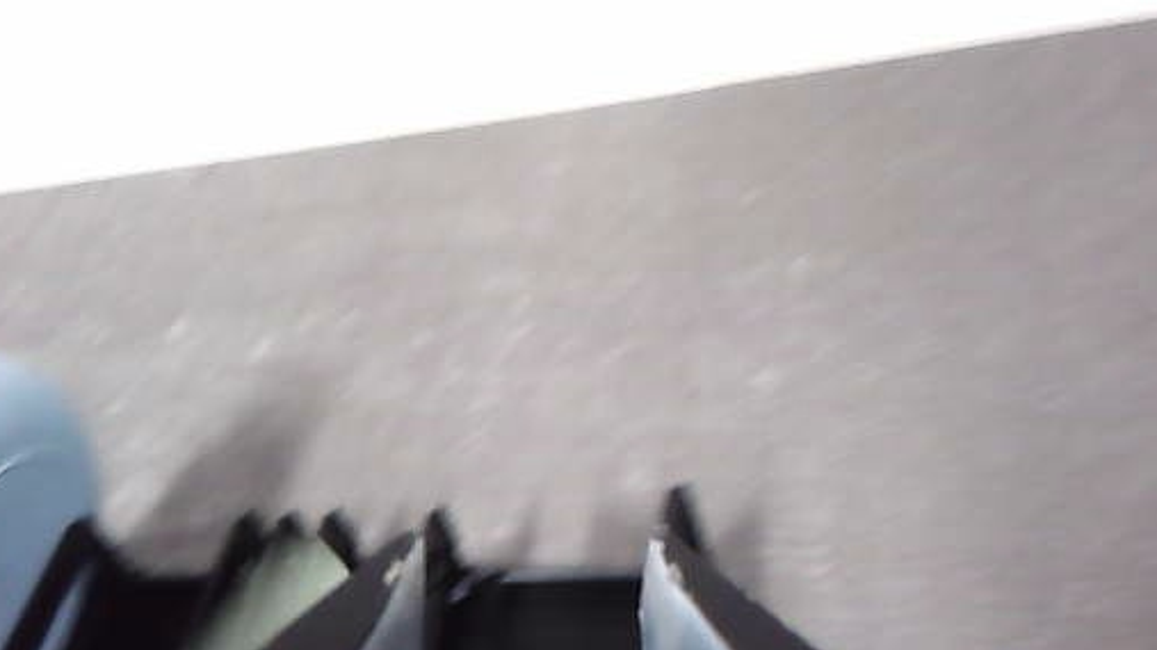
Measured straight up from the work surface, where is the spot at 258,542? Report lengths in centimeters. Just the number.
6.7
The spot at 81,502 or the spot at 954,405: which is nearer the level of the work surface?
spot at 954,405
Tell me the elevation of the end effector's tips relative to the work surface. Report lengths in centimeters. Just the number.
31.5
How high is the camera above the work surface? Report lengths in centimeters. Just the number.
42.1
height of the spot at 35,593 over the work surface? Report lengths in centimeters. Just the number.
7.5
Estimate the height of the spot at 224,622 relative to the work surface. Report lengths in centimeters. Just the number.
7.0
